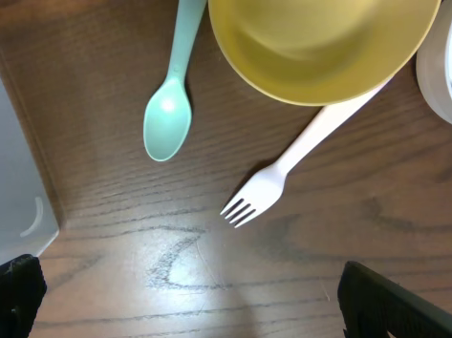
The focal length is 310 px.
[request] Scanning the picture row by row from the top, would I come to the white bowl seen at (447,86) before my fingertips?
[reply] yes
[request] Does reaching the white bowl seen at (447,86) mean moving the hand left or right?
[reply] right
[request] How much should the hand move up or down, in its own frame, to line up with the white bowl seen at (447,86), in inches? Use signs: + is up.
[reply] 1.7
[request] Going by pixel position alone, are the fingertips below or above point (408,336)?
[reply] above
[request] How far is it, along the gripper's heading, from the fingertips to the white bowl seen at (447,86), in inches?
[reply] 4.0
